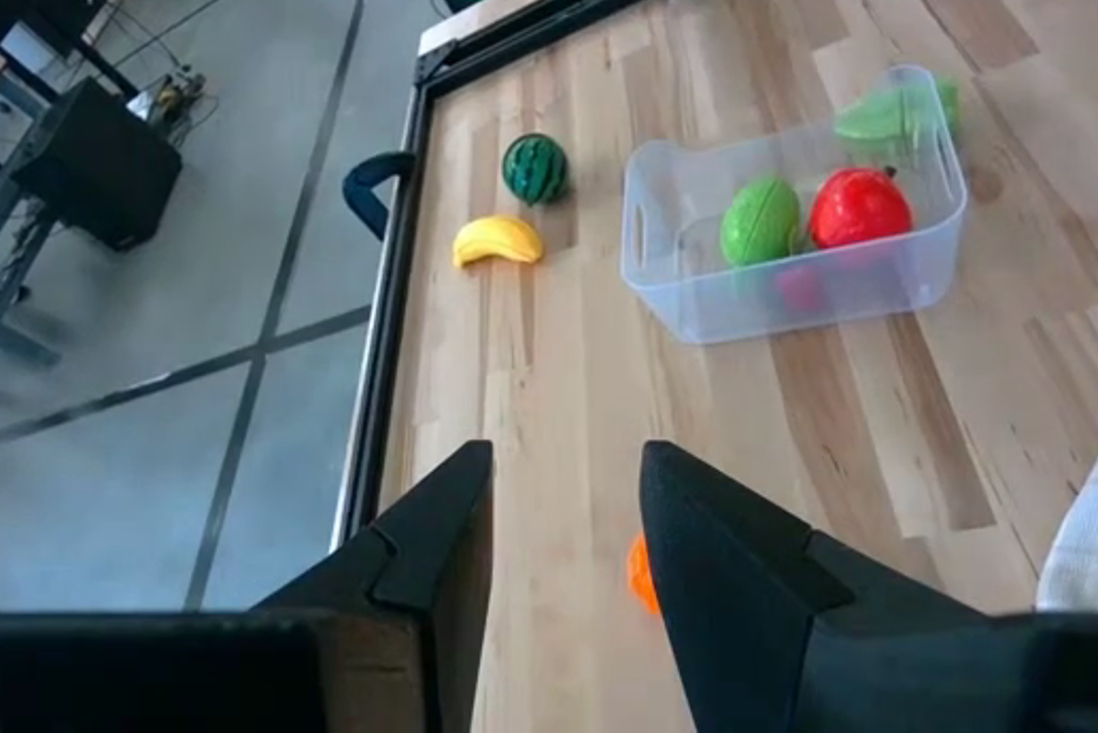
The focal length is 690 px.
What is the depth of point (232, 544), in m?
1.90
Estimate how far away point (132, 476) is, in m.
2.30
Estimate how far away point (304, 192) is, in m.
2.75
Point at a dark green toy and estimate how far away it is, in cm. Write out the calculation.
Pixel: (534, 160)
Opposite edges: (512, 146), (559, 193)
Size in pixels = √((559 − 512)² + (193 − 146)²) = 66 px
Actual size ≈ 5.9 cm
Depth = focal length × actual size ÷ size in pixels = 690 × 5.9 ÷ 66 = 61.7 cm
